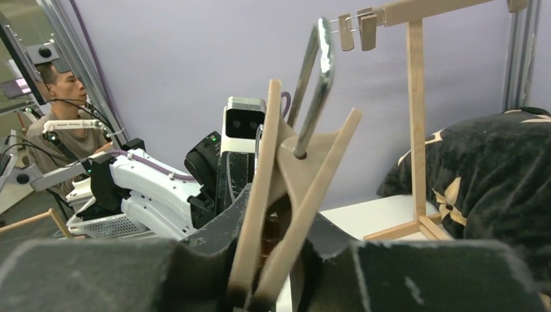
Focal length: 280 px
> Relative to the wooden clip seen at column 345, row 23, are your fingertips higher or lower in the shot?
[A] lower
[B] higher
A
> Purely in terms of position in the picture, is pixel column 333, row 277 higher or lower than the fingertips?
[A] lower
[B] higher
A
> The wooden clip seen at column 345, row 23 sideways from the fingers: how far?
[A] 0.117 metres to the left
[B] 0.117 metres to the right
B
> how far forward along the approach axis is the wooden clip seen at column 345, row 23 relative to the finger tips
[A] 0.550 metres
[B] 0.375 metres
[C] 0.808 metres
B
